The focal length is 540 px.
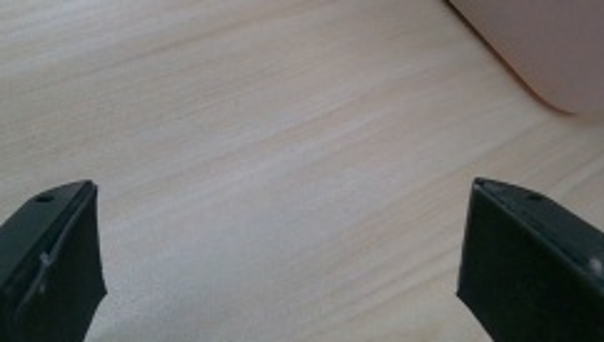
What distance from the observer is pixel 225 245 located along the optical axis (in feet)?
0.51

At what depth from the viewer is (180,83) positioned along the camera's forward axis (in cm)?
17.9

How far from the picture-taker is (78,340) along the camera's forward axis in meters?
0.08

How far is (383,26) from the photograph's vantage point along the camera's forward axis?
22.5 cm

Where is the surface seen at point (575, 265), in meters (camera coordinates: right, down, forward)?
(0.037, 0.013, 0.078)

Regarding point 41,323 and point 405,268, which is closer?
point 41,323

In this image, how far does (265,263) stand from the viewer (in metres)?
0.16

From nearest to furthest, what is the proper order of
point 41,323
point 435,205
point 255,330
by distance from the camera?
point 41,323 → point 255,330 → point 435,205

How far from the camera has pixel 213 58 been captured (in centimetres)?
18.9

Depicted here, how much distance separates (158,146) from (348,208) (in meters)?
0.06

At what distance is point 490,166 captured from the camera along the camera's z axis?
205mm

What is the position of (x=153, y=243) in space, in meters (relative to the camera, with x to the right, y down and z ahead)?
(-0.042, 0.021, 0.150)

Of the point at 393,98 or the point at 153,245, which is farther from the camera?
the point at 393,98

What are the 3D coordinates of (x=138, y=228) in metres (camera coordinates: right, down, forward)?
(-0.047, 0.016, 0.150)

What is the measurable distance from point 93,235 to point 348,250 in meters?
0.09

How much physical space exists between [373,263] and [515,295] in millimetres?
80

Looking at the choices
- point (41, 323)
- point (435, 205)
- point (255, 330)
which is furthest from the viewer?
point (435, 205)

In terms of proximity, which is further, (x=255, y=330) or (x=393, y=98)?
(x=393, y=98)

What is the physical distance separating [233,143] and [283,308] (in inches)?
2.16

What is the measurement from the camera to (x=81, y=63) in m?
0.17

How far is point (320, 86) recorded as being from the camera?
0.652ft

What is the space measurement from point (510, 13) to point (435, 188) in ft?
0.27

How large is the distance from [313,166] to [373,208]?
2.4 centimetres
